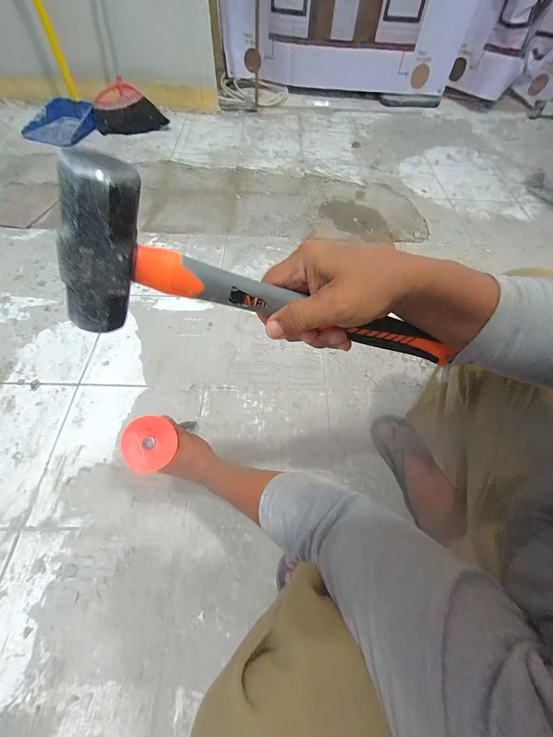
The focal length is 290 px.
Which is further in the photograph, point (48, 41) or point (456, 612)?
point (48, 41)

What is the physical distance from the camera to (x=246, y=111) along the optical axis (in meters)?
1.536

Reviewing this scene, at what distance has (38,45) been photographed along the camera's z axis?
1.248 metres

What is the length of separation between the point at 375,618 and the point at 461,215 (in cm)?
139.2

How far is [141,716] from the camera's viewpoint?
432 millimetres

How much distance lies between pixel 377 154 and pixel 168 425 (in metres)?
1.597

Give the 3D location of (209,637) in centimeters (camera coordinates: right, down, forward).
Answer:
(-10.9, 43.8, 47.7)

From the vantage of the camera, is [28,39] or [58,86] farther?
[58,86]

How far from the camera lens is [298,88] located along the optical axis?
1.687 m

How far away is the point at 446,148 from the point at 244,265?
4.280 feet

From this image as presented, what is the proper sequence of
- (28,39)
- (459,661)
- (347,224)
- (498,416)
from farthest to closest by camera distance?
(28,39), (347,224), (498,416), (459,661)

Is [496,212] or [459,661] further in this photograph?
[496,212]

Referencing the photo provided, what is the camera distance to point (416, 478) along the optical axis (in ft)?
1.834

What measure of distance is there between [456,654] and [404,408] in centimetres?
59.7

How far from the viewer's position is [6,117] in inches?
53.23

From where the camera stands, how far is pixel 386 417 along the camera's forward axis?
2.217 feet

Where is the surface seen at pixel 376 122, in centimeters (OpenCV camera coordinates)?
(55.0, -134.9, 153.2)

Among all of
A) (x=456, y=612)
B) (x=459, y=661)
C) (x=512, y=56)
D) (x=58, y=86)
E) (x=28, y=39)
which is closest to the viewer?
(x=459, y=661)

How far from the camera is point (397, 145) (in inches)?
55.46

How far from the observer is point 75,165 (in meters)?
0.134

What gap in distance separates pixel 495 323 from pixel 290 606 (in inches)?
10.88

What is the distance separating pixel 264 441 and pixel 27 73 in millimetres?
2094

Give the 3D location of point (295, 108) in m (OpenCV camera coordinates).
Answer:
(0.111, -1.452, 1.559)
